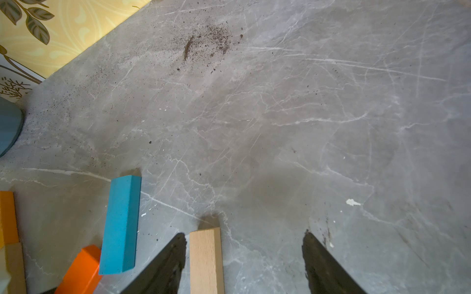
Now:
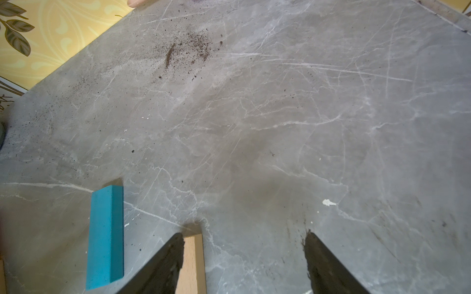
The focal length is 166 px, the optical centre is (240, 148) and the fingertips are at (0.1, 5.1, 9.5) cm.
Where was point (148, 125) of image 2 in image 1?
[166, 116]
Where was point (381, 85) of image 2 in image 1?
[412, 84]
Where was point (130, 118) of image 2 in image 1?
[148, 110]
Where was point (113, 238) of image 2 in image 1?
[128, 228]
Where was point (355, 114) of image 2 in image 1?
[383, 113]
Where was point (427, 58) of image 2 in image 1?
[462, 57]
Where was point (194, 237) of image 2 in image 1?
[213, 230]
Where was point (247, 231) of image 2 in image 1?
[266, 226]
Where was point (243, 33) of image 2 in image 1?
[264, 27]
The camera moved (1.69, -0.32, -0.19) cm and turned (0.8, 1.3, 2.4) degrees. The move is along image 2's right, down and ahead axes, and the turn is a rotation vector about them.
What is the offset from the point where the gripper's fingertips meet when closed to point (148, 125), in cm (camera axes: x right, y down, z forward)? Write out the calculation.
In image 1: (166, 116)
Lens distortion: small, but non-square pixels can throw off triangulation
Depth ≈ 22.1 cm
Right of the camera ≈ -12.4 cm
Down from the camera ≈ -2.9 cm
From the fingertips = (right, down, depth) - fingertips = (-12.4, -2.9, 22.1) - (0.1, 5.1, 9.5) = (-12.5, -8.0, 12.6) cm
If I closed now, would that point be between the fingertips? no
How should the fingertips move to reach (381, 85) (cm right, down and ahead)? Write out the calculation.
In image 1: (412, 84)
Lens distortion: small
With the camera's turn undone = (412, 84) rotated by (-0.8, -1.3, -2.4) degrees = (401, 81)
Disparity in x = 401 - 381 = 20 px
Pixels from centre = 401 - 240 = 161 px
Depth = (focal length * move right - pixels from centre * move ahead) / disparity = (166 * 1.69 - 161 * (-0.19)) / 20 = (280.54 - (-30.59)) / 20 = 311.13 / 20 = 15.6 cm
Right of the camera ≈ 13.3 cm
Down from the camera ≈ -5.5 cm
From the fingertips = (right, down, depth) - fingertips = (13.3, -5.5, 15.6) - (0.1, 5.1, 9.5) = (13.2, -10.6, 6.1) cm
If I closed now, would that point be between the fingertips? no
